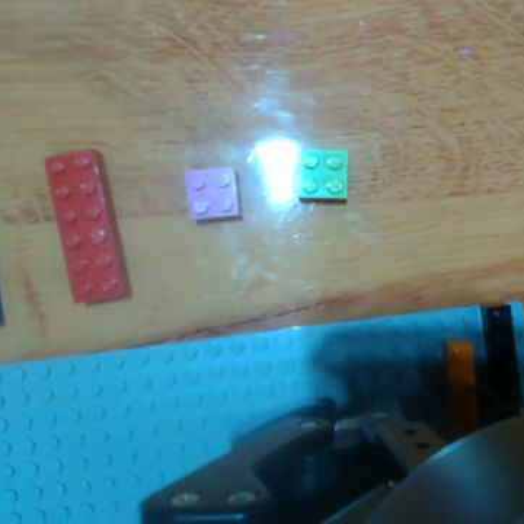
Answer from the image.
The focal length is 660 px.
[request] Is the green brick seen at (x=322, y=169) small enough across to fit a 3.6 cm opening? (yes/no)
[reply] yes
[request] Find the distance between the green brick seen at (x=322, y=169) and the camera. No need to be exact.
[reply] 22 cm
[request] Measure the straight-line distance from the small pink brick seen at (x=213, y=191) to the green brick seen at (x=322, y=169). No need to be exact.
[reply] 4 cm
